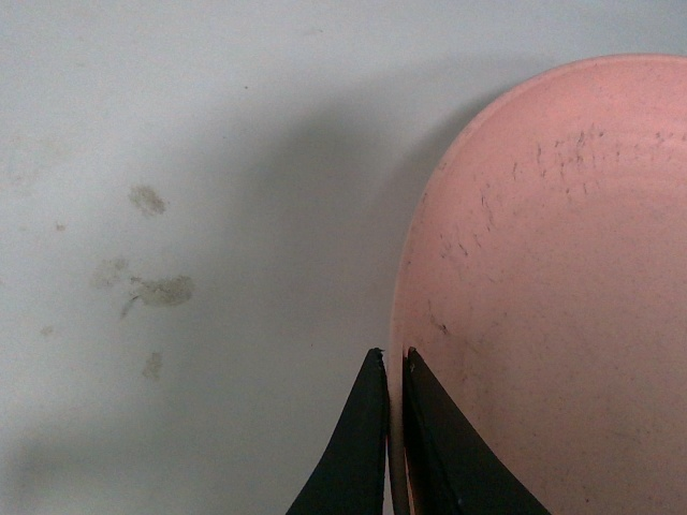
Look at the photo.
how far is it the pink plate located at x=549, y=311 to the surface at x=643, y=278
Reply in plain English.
Looks like 4 centimetres.

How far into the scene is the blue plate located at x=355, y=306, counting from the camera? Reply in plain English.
I can't tell, because I don't see any blue plate.

